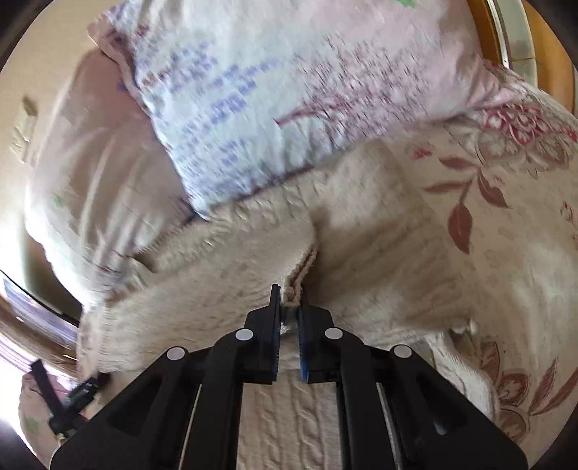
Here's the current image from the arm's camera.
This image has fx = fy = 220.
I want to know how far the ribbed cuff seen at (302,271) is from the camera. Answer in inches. Approximately 4.8in.
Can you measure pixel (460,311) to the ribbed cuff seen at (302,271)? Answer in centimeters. Approximately 8.7cm.
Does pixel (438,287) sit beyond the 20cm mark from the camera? No.
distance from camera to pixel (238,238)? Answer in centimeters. Approximately 20.9cm.
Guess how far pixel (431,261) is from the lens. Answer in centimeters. Approximately 9.5cm.
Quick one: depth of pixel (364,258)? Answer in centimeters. Approximately 11.8cm.
